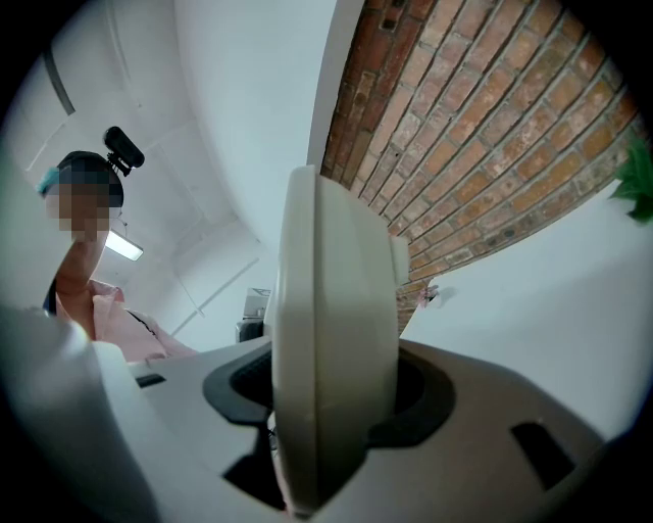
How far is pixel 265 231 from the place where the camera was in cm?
158.4

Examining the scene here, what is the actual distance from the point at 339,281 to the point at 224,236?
2.846 m

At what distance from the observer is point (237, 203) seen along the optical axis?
1.793 meters

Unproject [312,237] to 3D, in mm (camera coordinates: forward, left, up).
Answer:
(76, 6, 10)

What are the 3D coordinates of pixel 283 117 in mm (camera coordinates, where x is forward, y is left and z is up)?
(402, 143, 474)

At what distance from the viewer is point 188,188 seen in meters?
1.460

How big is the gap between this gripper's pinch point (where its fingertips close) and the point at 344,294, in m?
0.051

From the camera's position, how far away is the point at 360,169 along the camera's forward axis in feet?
1.713

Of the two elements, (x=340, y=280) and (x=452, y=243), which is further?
(x=452, y=243)

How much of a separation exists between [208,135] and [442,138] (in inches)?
67.39

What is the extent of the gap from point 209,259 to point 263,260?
0.925 metres

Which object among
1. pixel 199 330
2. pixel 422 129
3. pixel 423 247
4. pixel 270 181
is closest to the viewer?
pixel 422 129

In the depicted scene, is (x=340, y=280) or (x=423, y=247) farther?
(x=423, y=247)

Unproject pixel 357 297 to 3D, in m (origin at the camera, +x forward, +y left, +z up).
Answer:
(0.074, -0.016, -0.020)

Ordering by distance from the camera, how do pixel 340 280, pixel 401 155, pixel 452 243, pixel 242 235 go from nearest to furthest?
pixel 340 280 → pixel 401 155 → pixel 452 243 → pixel 242 235

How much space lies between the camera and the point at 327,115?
37.9 cm

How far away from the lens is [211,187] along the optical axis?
1.756 m

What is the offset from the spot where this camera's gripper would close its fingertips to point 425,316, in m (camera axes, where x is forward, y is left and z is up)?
(0.343, -0.346, -0.142)

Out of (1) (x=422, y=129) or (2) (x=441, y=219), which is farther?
(2) (x=441, y=219)

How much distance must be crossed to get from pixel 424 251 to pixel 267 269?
2.121 m

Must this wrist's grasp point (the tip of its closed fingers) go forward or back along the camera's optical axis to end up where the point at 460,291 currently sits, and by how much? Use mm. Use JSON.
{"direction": "forward", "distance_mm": 279}

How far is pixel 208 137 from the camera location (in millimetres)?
991

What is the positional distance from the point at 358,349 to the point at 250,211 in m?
1.764

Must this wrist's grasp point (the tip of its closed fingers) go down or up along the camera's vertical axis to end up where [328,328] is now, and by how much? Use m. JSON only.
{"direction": "up", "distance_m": 0.021}

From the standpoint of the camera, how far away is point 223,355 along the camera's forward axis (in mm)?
67

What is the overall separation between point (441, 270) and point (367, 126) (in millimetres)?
593

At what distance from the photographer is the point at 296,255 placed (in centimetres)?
7.1
